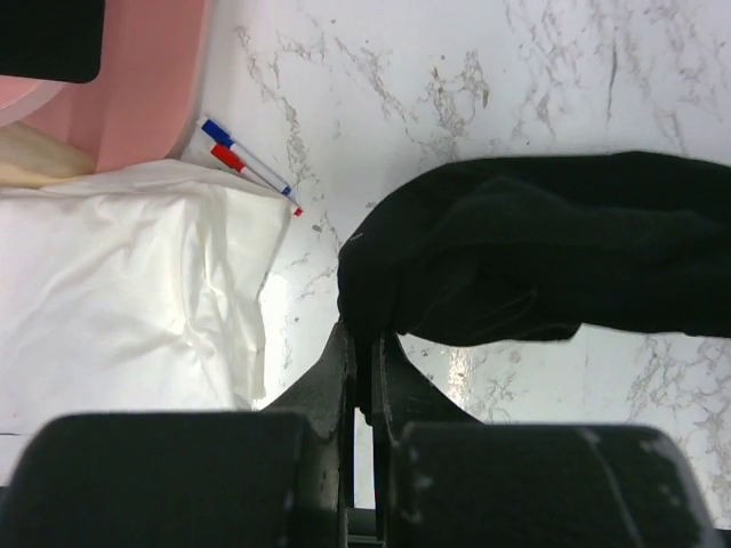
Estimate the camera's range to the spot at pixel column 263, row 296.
About 44.8 centimeters

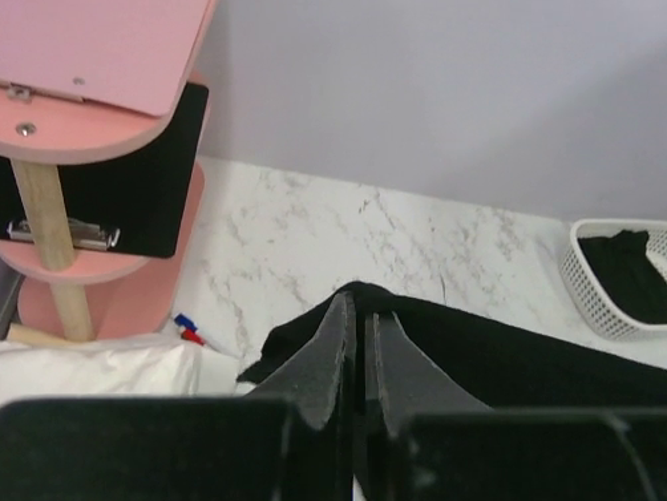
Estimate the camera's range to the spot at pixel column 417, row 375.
About 9.1 centimeters

